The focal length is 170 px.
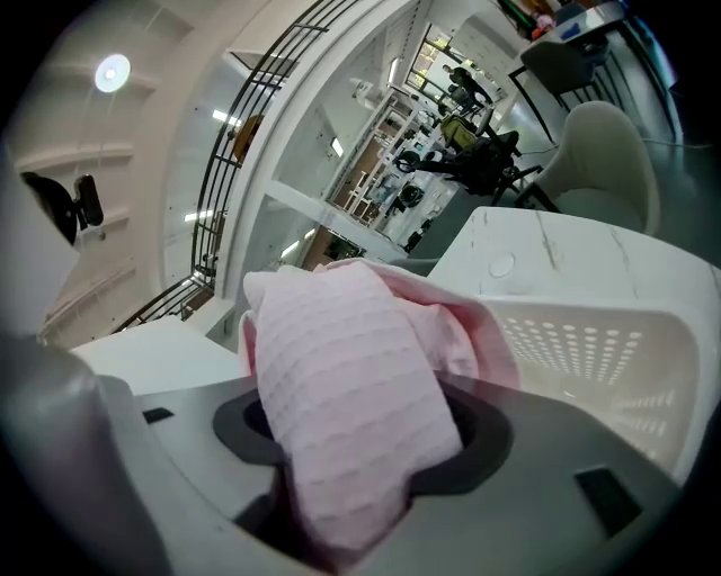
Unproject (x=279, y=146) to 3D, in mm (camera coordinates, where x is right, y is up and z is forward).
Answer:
(-1113, 1969, 1884)

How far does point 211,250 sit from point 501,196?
15.608 feet

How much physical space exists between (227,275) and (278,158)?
93.30 inches

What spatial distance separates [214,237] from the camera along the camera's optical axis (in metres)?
2.76

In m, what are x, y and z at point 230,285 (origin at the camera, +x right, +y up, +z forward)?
(-2.638, 0.006, 3.020)

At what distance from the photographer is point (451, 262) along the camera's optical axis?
0.53 m

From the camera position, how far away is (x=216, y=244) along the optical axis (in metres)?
2.83

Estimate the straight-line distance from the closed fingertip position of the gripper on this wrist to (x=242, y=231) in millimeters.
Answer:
3223

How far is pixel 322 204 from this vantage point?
2.33 metres

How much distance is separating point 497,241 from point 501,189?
4.846 feet

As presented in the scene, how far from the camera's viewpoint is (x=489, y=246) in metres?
0.40

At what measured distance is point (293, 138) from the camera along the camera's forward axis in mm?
1938

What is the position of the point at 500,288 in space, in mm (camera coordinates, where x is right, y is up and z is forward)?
(327, -7, 324)

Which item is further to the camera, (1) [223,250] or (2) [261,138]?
(1) [223,250]

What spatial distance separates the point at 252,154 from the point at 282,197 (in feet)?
2.56

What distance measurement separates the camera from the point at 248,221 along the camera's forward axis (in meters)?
2.40

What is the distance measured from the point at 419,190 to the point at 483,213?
2.33m

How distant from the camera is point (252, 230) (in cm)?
251.0

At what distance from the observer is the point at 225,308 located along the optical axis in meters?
3.05

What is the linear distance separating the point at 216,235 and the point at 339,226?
253.9 cm

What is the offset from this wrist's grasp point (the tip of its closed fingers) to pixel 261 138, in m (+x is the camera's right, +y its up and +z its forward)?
(-1.335, 2.094, 1.622)
